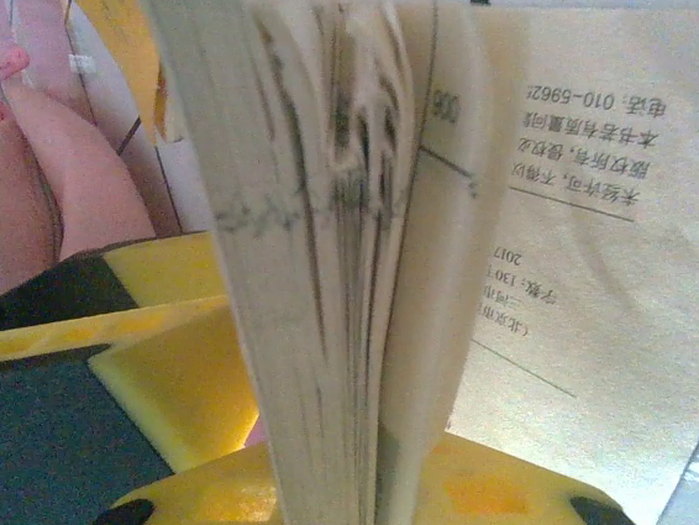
Between pixel column 24, row 361 and pixel column 301, row 320, the more distant from the lens is pixel column 24, row 361.
The z-distance from the camera to pixel column 203, row 289 is 6.9 inches.
Of pixel column 166, row 246 and pixel column 605, row 327, the lower depth value goes to pixel column 605, row 327.
The camera depth at pixel column 106, row 329 is 3.7 inches.
Relative to the camera, pixel column 644, row 330 sits at a depth of 3.4 inches.
